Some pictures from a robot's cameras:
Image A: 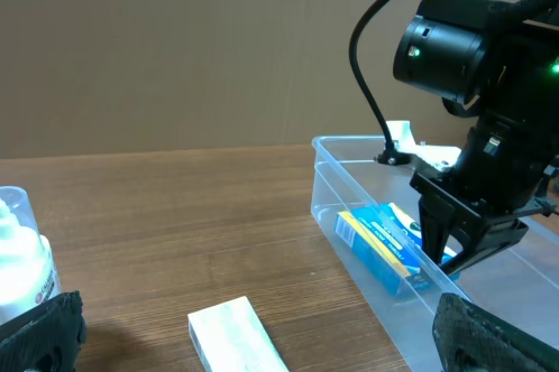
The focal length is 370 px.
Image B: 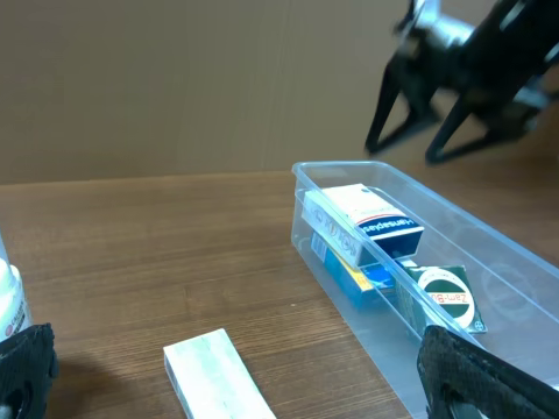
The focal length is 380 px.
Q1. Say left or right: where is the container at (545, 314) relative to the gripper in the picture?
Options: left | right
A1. right

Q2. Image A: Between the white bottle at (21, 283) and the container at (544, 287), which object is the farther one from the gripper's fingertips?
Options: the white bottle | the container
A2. the container

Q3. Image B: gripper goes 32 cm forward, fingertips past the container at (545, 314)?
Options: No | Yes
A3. Yes

